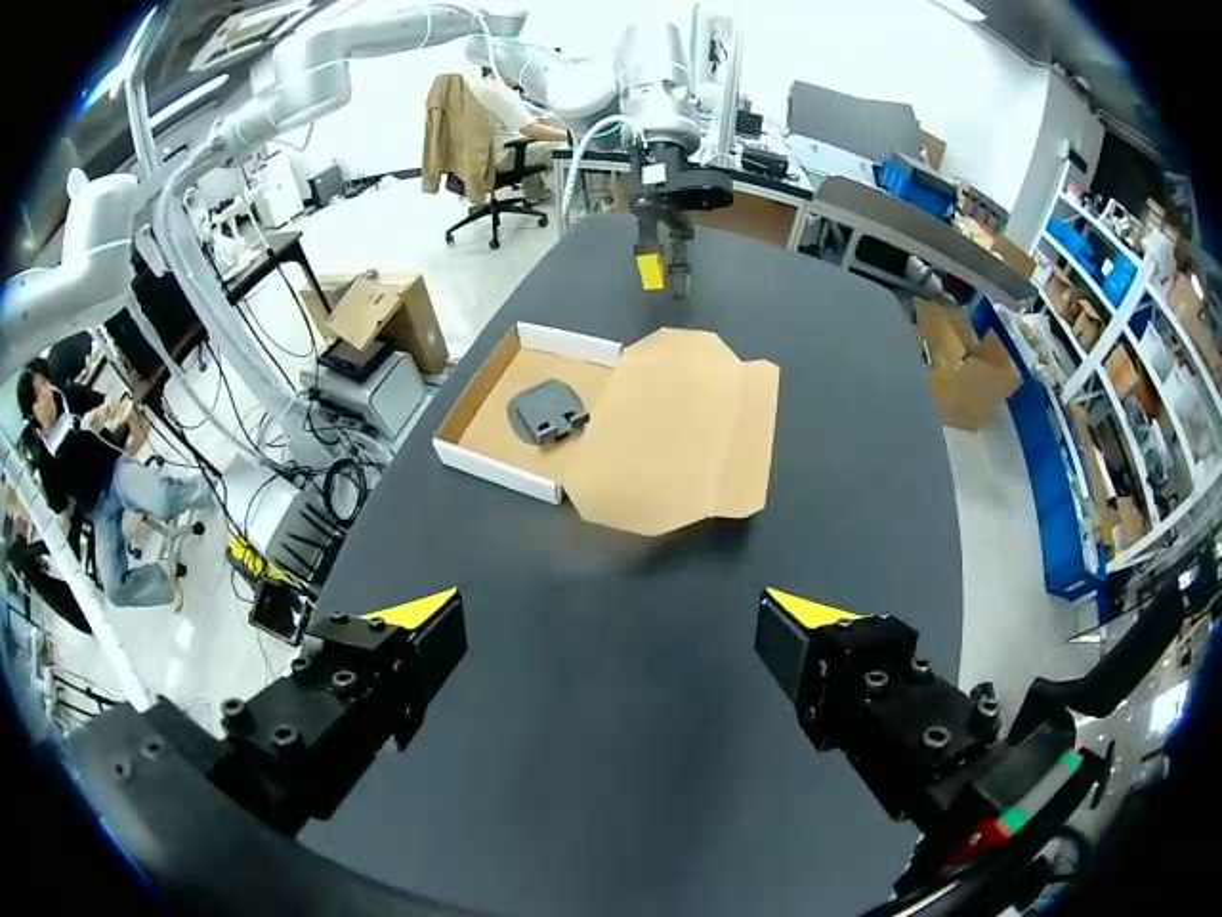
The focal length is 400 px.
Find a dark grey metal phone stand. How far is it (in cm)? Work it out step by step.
Pixel: (548, 405)
Endpoints: (513, 428), (580, 395)
Apparent span = √((580 − 513)² + (428 − 395)²) = 75 px
Real span ≈ 8.2 cm
Depth = focal length × real span / apparent span = 400 × 8.2 / 75 = 43.7 cm
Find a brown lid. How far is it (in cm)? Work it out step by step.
Pixel: (673, 432)
Endpoints: (591, 423), (769, 443)
Apparent span = √((769 − 591)² + (443 − 423)²) = 179 px
Real span ≈ 17.3 cm
Depth = focal length × real span / apparent span = 400 × 17.3 / 179 = 38.7 cm
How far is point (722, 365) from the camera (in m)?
0.423
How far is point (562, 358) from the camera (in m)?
0.497
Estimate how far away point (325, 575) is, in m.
0.936
